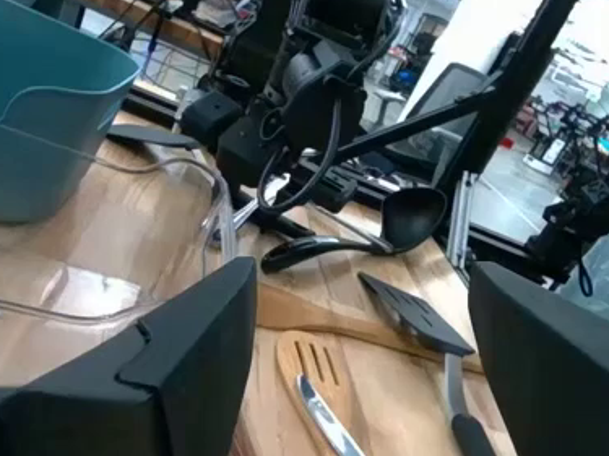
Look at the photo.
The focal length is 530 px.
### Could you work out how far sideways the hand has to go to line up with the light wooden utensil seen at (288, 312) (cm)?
3.5 to the left

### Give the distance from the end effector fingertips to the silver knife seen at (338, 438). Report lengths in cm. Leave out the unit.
24.3

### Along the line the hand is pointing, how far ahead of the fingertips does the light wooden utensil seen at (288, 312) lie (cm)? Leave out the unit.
26.9

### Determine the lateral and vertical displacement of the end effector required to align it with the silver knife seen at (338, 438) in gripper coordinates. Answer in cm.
0.1 to the right, 18.9 down

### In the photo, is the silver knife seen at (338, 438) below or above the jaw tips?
below

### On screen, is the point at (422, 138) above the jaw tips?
yes

